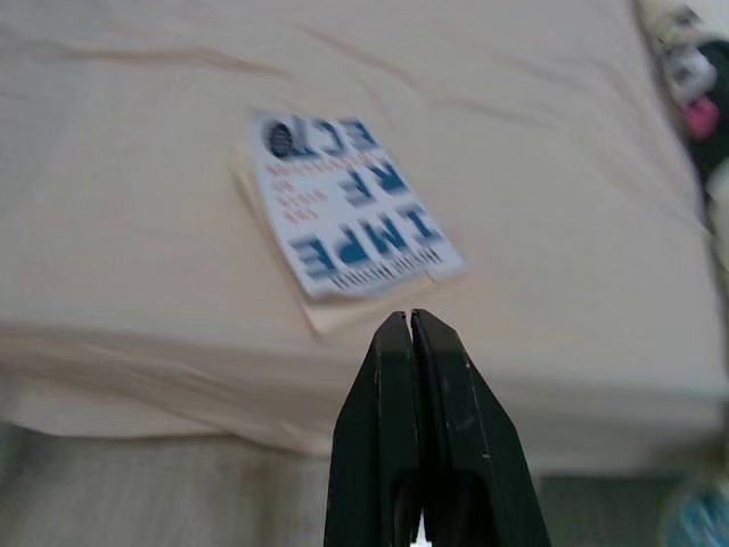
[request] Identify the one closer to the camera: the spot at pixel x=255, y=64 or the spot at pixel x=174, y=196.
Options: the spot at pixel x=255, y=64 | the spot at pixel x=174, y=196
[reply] the spot at pixel x=174, y=196
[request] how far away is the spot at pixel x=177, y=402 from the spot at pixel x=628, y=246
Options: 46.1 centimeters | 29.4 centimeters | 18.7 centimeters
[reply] 46.1 centimeters
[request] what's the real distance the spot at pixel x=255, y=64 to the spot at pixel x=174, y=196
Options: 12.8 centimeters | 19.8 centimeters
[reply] 19.8 centimeters
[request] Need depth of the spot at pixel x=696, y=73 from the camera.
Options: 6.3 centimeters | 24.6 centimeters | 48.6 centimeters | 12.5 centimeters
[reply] 48.6 centimeters
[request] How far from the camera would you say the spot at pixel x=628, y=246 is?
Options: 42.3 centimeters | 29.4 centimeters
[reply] 42.3 centimeters
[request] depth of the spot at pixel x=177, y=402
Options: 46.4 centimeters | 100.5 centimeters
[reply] 46.4 centimeters
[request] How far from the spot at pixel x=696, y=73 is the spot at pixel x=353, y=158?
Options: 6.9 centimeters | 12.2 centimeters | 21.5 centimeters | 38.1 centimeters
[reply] 38.1 centimeters
